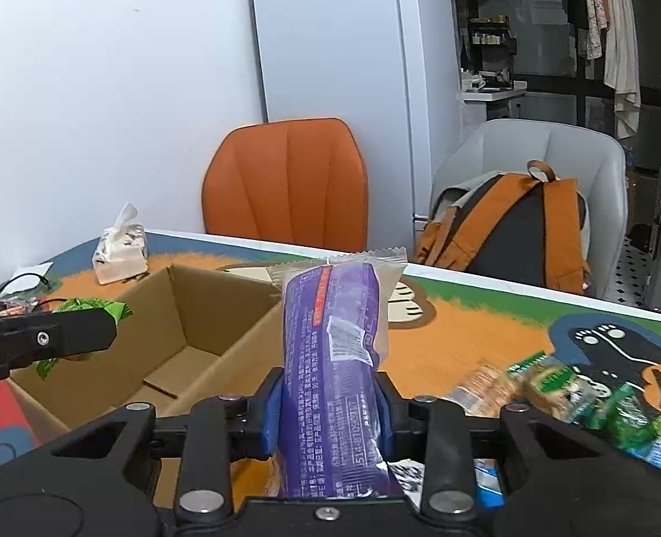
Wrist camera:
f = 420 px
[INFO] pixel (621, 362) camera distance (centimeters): 34.3
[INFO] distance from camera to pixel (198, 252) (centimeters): 70.8
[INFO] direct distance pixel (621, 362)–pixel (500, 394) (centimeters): 16.6
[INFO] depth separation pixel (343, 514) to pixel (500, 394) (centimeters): 24.0
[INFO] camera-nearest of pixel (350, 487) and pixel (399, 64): pixel (350, 487)
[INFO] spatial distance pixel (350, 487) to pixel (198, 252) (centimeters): 66.7
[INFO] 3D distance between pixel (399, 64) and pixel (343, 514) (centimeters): 115.0
